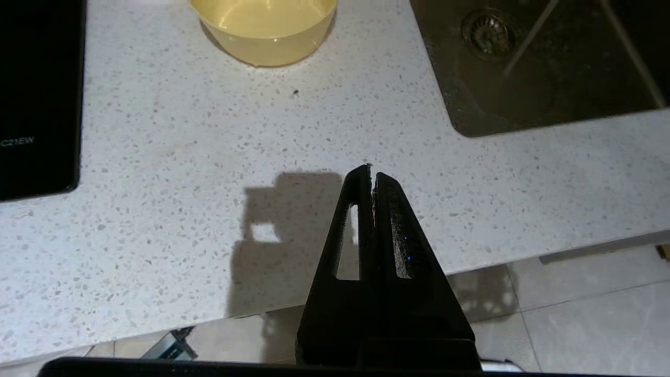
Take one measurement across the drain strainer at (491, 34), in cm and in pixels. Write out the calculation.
Actual span ≈ 5.1 cm
Endpoints: (461, 30), (516, 38)
Span in the image = √((516 - 461)² + (38 - 30)²) = 56 px
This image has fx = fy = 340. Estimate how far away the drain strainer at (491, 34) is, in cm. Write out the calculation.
Depth = focal length × actual span / span in the image = 340 × 5.1 / 56 = 31.0 cm
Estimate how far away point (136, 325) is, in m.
0.223
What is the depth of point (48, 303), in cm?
22.5
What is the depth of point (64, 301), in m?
0.226
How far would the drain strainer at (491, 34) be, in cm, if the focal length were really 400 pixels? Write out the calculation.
Depth = focal length × actual span / span in the image = 400 × 5.1 / 56 = 36.4 cm
